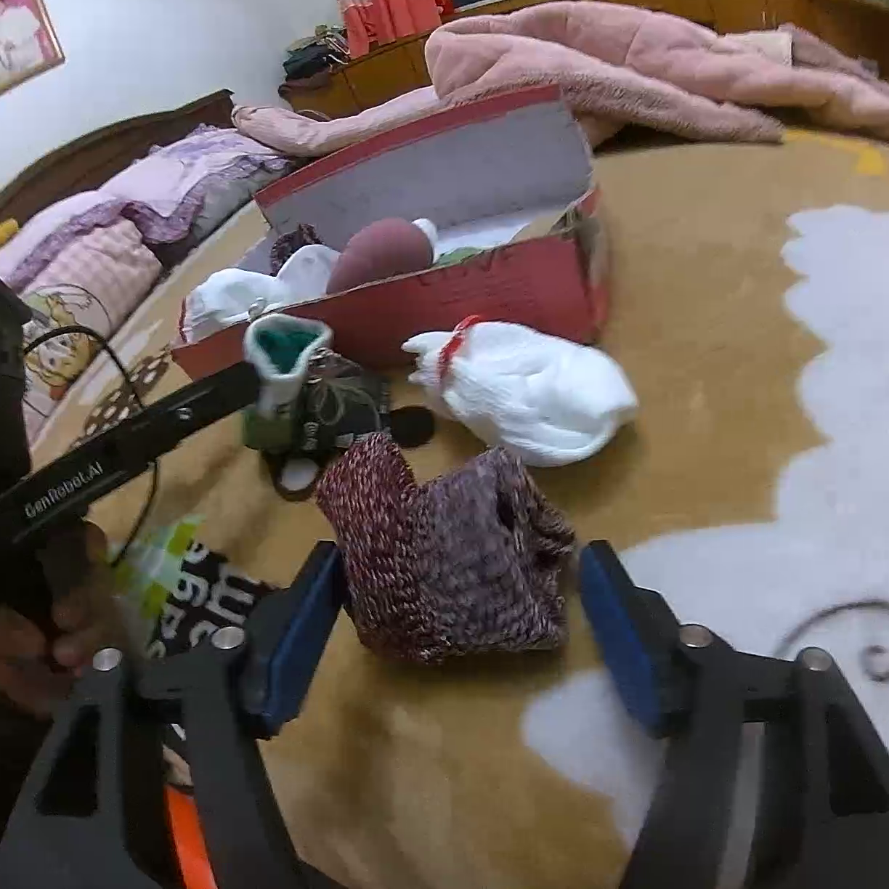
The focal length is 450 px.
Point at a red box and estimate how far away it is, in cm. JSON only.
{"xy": [491, 169], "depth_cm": 27.3}
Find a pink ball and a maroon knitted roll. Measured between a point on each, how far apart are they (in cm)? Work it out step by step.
Pink ball: at (390, 248), depth: about 18.9 cm
Maroon knitted roll: at (455, 562), depth: about 10.2 cm
Gap in the image plane: about 11.9 cm
Depth gap = 18.9 - 10.2 = 8.7 cm
Total distance = sqrt(gap in the image plane^2 + depth gap^2) = sqrt(11.9^2 + 8.7^2) = 14.7 cm
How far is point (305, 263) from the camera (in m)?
0.22
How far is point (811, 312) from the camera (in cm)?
14.5
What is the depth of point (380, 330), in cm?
19.6
